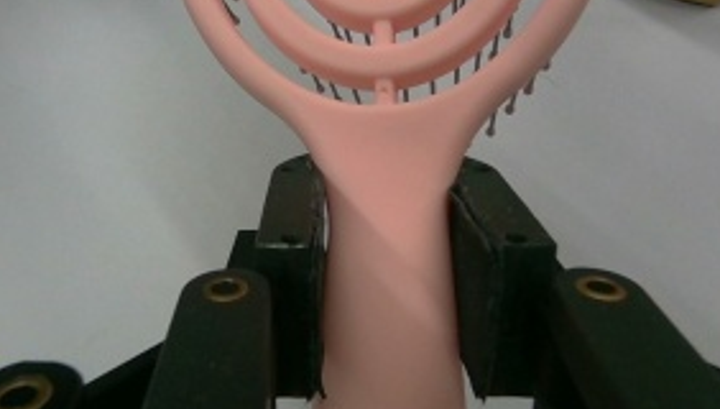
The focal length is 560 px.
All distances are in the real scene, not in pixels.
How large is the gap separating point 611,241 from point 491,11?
0.417 feet

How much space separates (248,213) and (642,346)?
0.482 ft

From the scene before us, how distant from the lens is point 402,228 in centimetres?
7.6

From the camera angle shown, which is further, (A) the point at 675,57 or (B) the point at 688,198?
(A) the point at 675,57

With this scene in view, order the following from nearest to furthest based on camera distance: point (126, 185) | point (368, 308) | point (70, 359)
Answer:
1. point (368, 308)
2. point (70, 359)
3. point (126, 185)

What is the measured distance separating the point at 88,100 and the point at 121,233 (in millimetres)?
67

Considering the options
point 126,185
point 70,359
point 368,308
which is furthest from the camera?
point 126,185

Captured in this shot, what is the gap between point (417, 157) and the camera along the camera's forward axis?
77mm

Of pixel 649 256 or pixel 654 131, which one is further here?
pixel 654 131

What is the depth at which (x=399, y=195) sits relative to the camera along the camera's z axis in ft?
0.252

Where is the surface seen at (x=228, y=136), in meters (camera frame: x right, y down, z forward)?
(-0.050, -0.026, 0.206)

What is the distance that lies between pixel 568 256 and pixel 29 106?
0.696 feet

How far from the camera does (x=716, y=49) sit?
0.216 meters

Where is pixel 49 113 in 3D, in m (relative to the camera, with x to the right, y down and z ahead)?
(-0.125, -0.037, 0.216)

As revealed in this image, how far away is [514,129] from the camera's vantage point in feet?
0.663

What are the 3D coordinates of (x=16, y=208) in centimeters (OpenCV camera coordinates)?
(-12.4, 0.1, 19.5)

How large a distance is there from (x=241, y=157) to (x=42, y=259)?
0.249ft

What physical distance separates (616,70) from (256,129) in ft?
0.457

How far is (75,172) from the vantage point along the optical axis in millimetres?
202

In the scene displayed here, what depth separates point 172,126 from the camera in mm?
210

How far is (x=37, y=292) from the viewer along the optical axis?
17.9 centimetres

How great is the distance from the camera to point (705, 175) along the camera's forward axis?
0.623 feet
